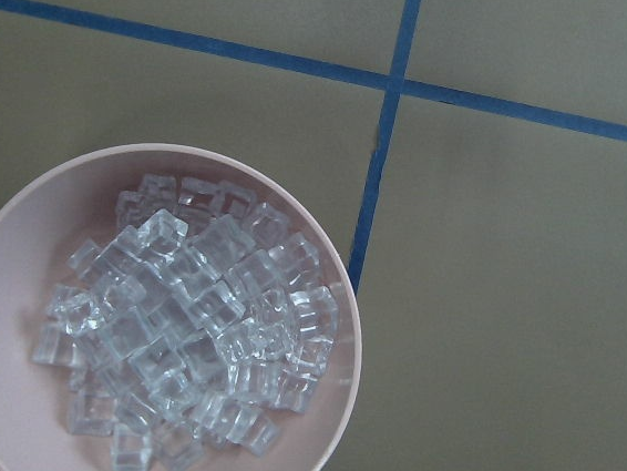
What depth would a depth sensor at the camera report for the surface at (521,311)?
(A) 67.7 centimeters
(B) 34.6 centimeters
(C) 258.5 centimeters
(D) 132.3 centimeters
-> B
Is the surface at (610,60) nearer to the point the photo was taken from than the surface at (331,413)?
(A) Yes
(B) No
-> B
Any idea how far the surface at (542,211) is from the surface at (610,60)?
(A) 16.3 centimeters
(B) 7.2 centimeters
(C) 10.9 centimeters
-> C
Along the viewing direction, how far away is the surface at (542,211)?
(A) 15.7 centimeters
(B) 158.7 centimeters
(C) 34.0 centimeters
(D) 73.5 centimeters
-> C
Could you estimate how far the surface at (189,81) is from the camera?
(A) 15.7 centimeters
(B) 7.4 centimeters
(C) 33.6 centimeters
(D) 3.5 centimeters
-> C
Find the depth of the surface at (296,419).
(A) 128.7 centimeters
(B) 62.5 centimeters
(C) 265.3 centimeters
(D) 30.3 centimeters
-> D
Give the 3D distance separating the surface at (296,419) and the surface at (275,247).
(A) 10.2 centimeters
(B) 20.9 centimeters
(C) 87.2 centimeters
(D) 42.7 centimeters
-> A
